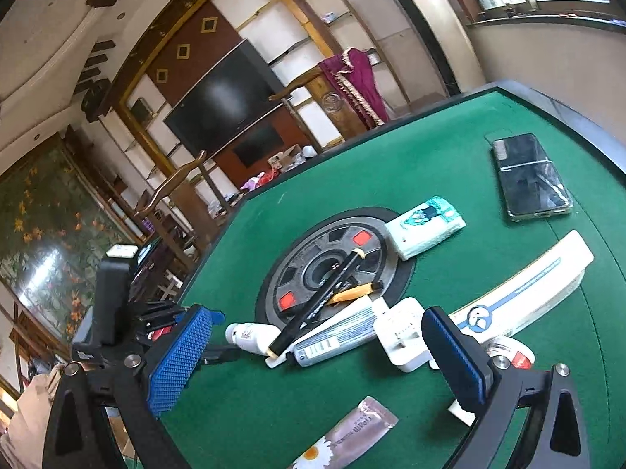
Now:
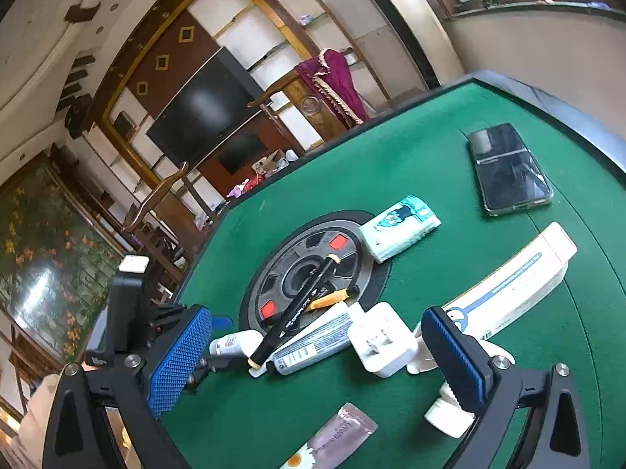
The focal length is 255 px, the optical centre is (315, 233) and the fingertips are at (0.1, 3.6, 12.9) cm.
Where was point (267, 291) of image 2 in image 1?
[287, 282]
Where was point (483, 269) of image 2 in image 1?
[506, 270]
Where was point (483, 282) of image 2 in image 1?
[507, 282]
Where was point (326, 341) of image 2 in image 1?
[349, 334]
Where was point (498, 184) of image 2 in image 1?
[521, 191]
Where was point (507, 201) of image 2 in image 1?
[529, 208]
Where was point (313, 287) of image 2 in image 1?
[337, 280]
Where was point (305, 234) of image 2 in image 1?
[327, 228]
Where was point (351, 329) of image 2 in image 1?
[377, 323]
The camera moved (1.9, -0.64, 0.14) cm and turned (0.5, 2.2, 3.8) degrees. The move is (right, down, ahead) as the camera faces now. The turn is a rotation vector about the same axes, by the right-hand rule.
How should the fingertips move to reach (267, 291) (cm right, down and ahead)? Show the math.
In image 1: (287, 282)
Lens distortion: too large to triangulate
Estimated depth ≈ 34.6 cm
Right of the camera ≈ -6.8 cm
Down from the camera ≈ 8.1 cm
Offset = (right, down, depth) − fingertips = (-6.8, 8.1, 34.6) − (0.1, 3.6, 12.9) = (-6.9, 4.5, 21.7) cm
Would closing now pinch that exact spot? no
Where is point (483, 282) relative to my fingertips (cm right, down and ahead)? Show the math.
In image 1: (507, 282)
Lens distortion: too large to triangulate
Estimated depth ≈ 14.5 cm
Right of the camera ≈ 11.5 cm
Down from the camera ≈ 3.4 cm
Offset = (right, down, depth) − fingertips = (11.5, 3.4, 14.5) − (0.1, 3.6, 12.9) = (11.4, -0.2, 1.6) cm
Would closing now pinch that exact spot? no
